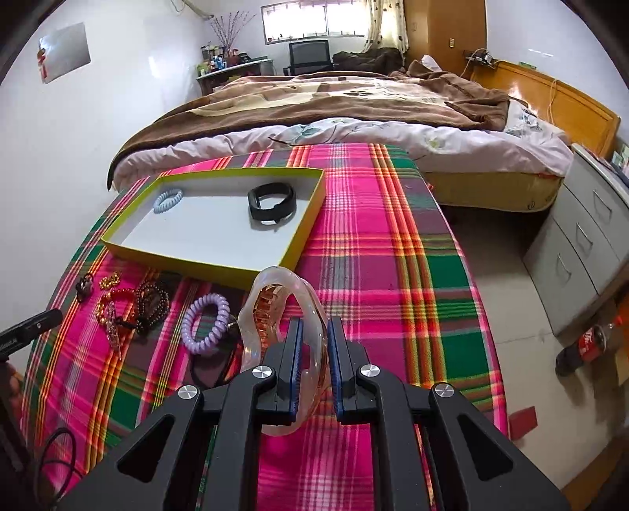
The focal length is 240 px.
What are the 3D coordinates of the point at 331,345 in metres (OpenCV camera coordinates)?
(0.008, 0.033, 0.094)

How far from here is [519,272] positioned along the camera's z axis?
72.7 centimetres

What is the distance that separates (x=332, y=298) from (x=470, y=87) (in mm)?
1537

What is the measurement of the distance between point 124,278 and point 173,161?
1.914ft

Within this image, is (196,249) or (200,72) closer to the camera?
(196,249)

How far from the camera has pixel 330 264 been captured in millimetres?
213

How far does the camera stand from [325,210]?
262mm

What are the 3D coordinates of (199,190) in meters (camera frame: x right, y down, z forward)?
(-0.168, -0.109, 0.319)

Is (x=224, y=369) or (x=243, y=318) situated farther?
(x=224, y=369)

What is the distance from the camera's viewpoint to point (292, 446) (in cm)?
11.9

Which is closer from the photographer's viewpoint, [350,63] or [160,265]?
[160,265]

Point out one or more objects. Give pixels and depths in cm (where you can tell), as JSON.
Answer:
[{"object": "black cable", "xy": [59, 460]}, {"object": "yellow-rimmed tray", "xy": [299, 240], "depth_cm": 20.5}, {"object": "pale blue coil hair tie", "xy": [168, 199]}, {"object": "bed", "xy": [334, 110], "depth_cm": 69.6}, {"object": "cola bottle", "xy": [590, 346]}, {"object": "black wristband", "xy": [272, 203]}]

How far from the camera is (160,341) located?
6.88 inches

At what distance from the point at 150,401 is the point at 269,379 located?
152 millimetres

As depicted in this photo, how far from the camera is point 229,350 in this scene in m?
0.167

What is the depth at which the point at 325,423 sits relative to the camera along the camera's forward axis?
129 mm

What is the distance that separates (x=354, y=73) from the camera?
143.5cm

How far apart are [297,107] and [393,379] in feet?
2.947
